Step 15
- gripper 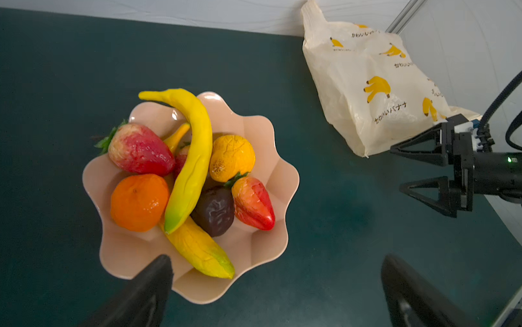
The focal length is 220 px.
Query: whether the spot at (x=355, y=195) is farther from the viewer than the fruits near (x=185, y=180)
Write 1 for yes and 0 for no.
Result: 1
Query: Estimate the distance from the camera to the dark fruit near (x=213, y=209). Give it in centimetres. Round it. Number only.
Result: 27
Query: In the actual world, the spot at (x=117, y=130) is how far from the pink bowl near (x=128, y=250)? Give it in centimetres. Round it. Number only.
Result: 12
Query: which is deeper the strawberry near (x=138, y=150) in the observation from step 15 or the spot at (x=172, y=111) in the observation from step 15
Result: spot at (x=172, y=111) in the observation from step 15
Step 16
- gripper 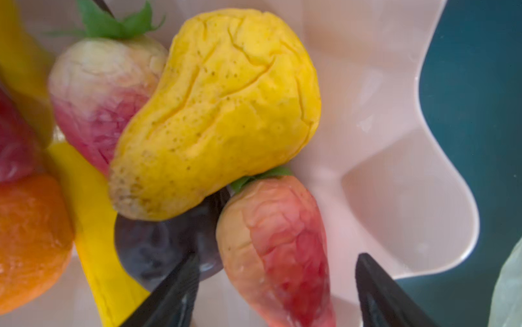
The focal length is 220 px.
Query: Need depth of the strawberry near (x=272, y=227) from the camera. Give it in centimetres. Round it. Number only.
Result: 8
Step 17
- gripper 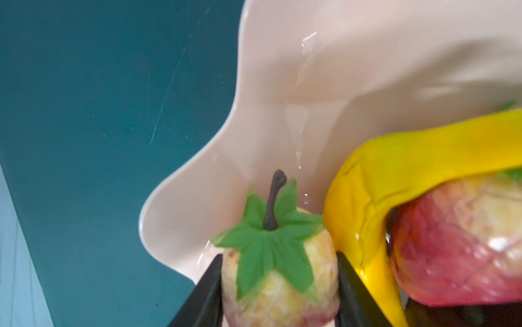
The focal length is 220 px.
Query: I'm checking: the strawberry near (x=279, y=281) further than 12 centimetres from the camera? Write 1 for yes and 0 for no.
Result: 0
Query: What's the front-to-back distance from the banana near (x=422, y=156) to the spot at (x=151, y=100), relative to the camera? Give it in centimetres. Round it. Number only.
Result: 10
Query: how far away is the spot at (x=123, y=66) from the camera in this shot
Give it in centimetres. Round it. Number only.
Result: 17
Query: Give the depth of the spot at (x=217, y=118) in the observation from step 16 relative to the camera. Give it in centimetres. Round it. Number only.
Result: 7
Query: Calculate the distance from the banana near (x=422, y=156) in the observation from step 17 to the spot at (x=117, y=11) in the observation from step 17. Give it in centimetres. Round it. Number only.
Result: 20
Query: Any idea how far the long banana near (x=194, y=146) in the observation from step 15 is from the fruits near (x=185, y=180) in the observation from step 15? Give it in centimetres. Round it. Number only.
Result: 4
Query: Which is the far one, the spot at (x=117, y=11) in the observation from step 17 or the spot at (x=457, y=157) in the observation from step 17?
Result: spot at (x=117, y=11) in the observation from step 17
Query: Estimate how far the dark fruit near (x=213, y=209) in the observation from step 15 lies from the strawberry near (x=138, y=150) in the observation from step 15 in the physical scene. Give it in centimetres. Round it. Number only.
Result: 10
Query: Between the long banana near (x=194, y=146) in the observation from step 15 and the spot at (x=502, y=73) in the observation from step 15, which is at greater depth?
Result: spot at (x=502, y=73) in the observation from step 15
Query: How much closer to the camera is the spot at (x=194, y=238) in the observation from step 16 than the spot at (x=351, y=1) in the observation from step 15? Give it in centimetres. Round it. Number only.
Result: 46
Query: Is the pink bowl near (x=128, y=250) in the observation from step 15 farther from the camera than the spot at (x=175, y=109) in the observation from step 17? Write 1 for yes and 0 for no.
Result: 1
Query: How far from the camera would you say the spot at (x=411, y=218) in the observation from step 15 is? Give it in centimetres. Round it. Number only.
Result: 44
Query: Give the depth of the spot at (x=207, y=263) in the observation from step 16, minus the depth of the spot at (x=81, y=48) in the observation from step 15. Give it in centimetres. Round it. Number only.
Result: -28
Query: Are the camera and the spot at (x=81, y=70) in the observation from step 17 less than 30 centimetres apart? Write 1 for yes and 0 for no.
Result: 1
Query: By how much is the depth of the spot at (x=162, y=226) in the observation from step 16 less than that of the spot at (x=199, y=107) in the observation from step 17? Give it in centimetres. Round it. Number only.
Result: 6
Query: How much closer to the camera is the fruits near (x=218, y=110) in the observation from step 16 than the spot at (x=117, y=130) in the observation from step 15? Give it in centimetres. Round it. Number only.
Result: 19
